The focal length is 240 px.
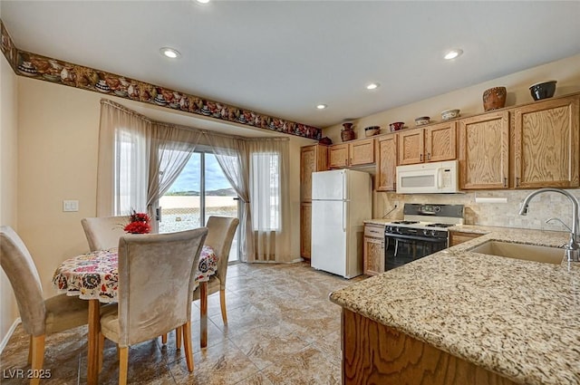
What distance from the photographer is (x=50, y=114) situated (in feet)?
8.02

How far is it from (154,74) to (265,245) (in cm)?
308

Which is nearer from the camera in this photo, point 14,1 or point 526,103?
point 14,1

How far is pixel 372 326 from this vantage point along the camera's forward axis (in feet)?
2.49

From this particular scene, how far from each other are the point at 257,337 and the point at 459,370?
1.95 m

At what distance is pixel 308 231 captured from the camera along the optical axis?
15.1 ft

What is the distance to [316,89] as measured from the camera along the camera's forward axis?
315 centimetres

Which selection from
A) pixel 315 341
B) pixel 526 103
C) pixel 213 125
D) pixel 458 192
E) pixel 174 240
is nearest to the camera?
pixel 174 240

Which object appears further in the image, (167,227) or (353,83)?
(167,227)

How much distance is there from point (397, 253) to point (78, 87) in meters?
4.19

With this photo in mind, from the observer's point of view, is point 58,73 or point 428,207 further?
point 428,207

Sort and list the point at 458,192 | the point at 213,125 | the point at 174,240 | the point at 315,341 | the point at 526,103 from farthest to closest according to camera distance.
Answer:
the point at 213,125 > the point at 458,192 > the point at 526,103 > the point at 315,341 > the point at 174,240

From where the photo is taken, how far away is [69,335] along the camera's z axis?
7.20 feet

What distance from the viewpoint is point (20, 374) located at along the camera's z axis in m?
1.71

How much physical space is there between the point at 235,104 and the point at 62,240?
2.64 metres

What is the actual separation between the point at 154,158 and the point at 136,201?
2.41 feet

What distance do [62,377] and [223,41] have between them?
284cm

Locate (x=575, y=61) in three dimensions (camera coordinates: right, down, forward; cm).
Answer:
(283, -130, 242)

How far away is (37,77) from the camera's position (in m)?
2.39

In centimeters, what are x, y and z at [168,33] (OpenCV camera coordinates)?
(-103, -135, 206)

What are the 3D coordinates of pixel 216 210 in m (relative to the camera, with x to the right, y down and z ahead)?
(-1.31, 0.32, 4.34)

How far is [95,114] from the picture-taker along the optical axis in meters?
2.68

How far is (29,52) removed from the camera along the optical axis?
2.34 meters
